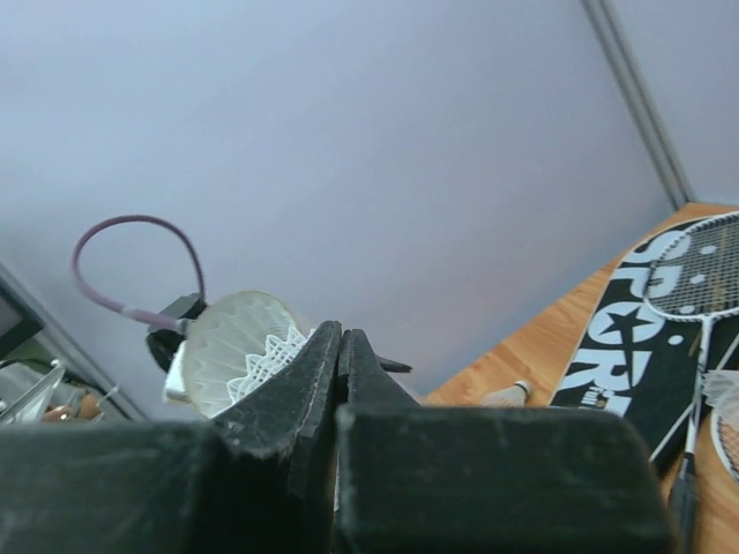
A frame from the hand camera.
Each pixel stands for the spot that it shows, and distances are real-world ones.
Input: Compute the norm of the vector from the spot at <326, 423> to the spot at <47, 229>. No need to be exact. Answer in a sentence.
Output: distance from the spot at <326, 423> to the spot at <47, 229> is roughly 81 cm
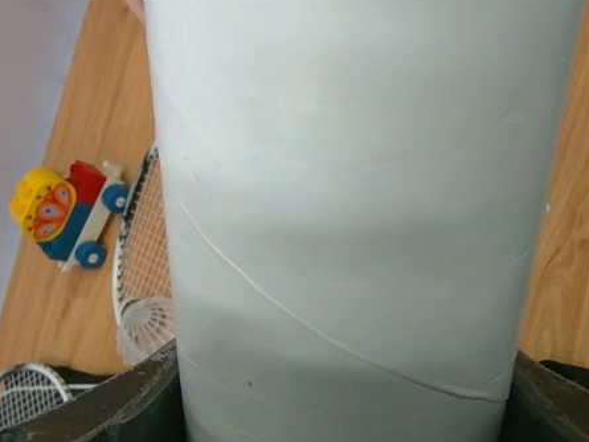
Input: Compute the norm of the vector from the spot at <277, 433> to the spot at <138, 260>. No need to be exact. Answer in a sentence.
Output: distance from the spot at <277, 433> to the spot at <138, 260> is roughly 50 cm
